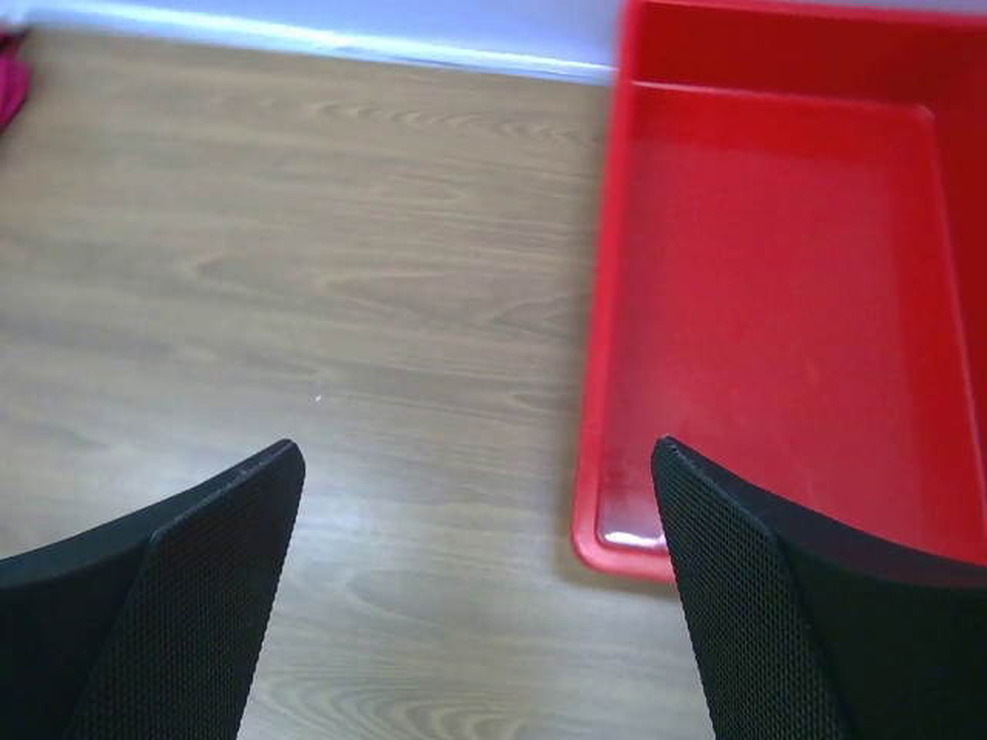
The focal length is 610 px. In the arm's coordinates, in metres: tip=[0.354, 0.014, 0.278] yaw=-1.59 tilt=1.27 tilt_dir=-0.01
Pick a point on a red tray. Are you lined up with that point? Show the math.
Red tray: at (790, 301)
Spot straight below the gripper: (502, 561)
Error right in the picture ≈ 0.217 m
Error up in the picture ≈ 0.183 m
Picture right, in the arm's axes = (cos(yaw), sin(yaw)) = (cos(-1.59), sin(-1.59)) = (-0.019, -1.000)
Picture up, in the arm's axes = (-sin(yaw), cos(yaw)) = (1.000, -0.019)
Move = error right × picture right + error up × picture up = 0.217 × (-0.019, -1.000) + 0.183 × (1.000, -0.019) = (0.179, -0.220) m
Goal = tip + move = (0.354, 0.014) + (0.179, -0.220) = (0.533, -0.206) m
Distance to move = √(0.179² + (-0.220)²) = 0.284 m
Lined up (within 0.02 m)? 0.284 ≥ 0.02, so no
